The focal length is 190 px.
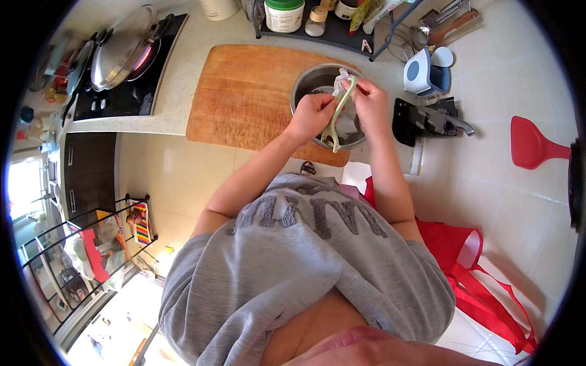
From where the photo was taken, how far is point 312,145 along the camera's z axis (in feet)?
1.65

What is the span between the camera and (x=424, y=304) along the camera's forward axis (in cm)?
14.7

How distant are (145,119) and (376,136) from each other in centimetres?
72.3

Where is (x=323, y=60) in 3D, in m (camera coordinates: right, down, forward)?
(0.081, -0.378, 0.463)

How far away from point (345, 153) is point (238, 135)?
303mm

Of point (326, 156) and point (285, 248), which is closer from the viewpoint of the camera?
point (285, 248)

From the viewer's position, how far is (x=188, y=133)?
1.547ft

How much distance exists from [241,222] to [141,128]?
0.61 meters

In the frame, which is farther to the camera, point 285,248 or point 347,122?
point 347,122

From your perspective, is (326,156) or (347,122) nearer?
(347,122)

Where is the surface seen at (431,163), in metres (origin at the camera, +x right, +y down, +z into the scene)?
(0.427, -0.075, 0.479)

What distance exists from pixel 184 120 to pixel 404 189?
2.031 ft

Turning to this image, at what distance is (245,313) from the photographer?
0.396 feet

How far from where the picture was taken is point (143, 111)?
1.469ft

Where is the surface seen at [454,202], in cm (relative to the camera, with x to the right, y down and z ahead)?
(41.5, 4.1, 36.2)

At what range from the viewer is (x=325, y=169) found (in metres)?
1.41

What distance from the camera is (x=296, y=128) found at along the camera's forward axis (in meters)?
0.29

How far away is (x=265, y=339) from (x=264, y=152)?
258 millimetres

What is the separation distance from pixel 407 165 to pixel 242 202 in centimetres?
54.6

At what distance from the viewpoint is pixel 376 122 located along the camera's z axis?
28.1 centimetres

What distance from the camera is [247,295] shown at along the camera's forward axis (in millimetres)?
149
